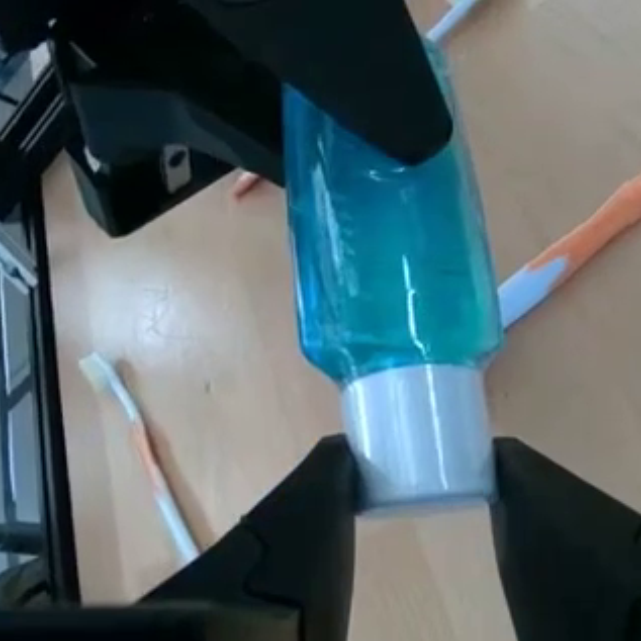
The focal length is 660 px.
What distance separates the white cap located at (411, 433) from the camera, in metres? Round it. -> The white cap located at (411, 433) has a depth from the camera of 0.09 metres.
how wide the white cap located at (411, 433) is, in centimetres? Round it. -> The span of the white cap located at (411, 433) from edge to edge is 2 centimetres.
